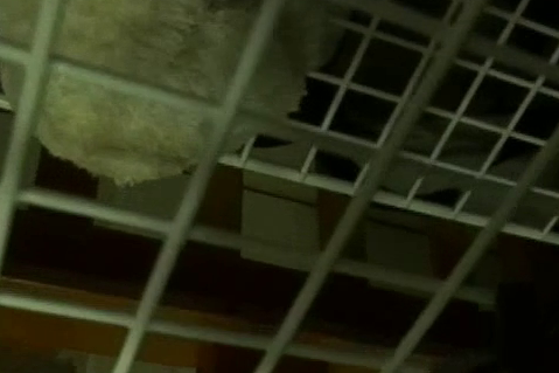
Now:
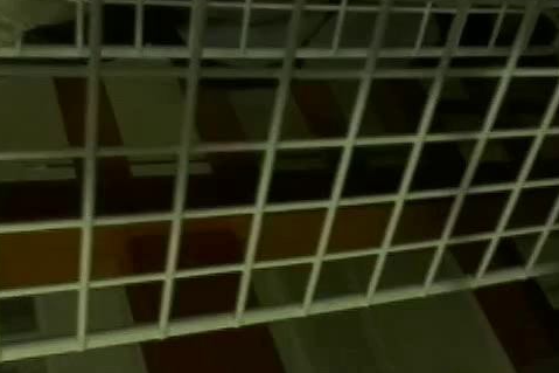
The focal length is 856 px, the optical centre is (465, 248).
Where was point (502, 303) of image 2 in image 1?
out of view
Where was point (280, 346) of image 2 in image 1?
out of view
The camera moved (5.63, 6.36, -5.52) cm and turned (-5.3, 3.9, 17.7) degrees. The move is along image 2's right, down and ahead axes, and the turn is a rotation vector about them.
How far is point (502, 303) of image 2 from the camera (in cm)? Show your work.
Same point in image 1: out of view, so can't triangulate
Estimated depth ~ 80.3 cm
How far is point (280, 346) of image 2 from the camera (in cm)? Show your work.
Same point in image 1: out of view, so can't triangulate
Estimated depth ~ 60.7 cm
